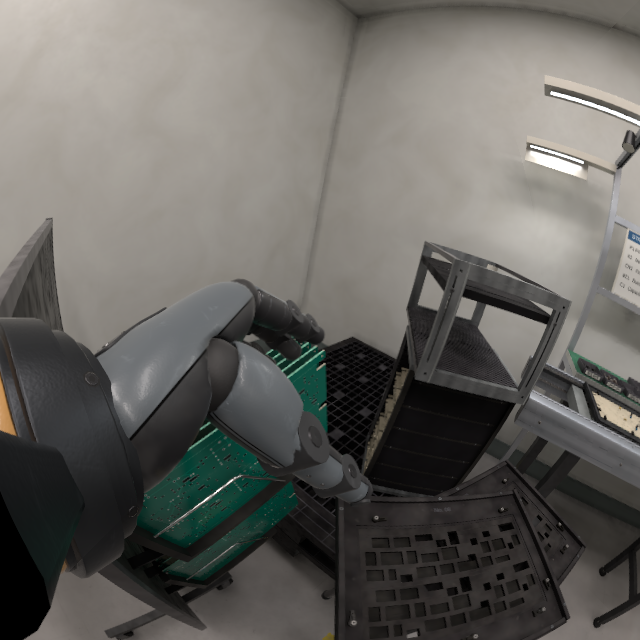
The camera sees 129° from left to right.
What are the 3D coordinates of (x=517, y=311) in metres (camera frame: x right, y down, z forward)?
(0.402, -0.017, 0.482)

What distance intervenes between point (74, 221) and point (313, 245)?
152.1 cm

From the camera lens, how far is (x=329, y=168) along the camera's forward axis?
1.758m

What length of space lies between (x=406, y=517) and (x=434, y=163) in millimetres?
1585

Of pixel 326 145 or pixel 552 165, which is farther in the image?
pixel 326 145

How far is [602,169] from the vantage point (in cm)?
64.8

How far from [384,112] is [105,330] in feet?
6.508

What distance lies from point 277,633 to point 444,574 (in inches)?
28.72

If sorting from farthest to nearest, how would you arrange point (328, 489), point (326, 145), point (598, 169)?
point (326, 145), point (598, 169), point (328, 489)

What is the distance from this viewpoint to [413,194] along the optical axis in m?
1.432

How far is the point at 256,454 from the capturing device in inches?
3.68

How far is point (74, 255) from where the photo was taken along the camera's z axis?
0.869 meters

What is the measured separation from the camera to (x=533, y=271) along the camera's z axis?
109.4 centimetres

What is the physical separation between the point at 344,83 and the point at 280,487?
7.340 ft

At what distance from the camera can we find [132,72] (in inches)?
26.73

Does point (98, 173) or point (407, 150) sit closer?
point (98, 173)

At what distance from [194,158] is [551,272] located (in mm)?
1796

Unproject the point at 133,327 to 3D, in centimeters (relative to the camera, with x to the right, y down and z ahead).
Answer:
(-5.9, 0.2, 7.7)

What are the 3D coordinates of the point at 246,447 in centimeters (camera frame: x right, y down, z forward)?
(-2.6, 4.5, 9.1)

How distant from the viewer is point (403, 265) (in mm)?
1567

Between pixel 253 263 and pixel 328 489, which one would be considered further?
pixel 253 263

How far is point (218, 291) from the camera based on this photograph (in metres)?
0.107

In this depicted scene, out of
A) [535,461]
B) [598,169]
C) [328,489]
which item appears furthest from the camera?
[535,461]
